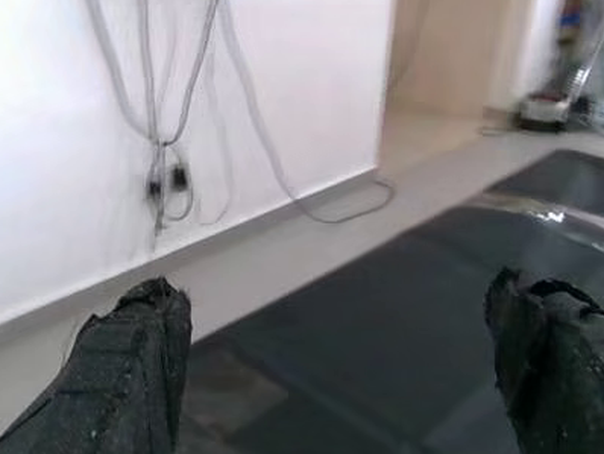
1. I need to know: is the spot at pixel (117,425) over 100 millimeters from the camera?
Nope.
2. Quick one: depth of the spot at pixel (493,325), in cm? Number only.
10.0
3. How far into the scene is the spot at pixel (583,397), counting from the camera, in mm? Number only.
74
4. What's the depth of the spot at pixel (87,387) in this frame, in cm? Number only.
7.0
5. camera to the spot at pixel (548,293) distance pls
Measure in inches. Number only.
3.6
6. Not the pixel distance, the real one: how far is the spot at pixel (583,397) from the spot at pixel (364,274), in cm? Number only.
39.8
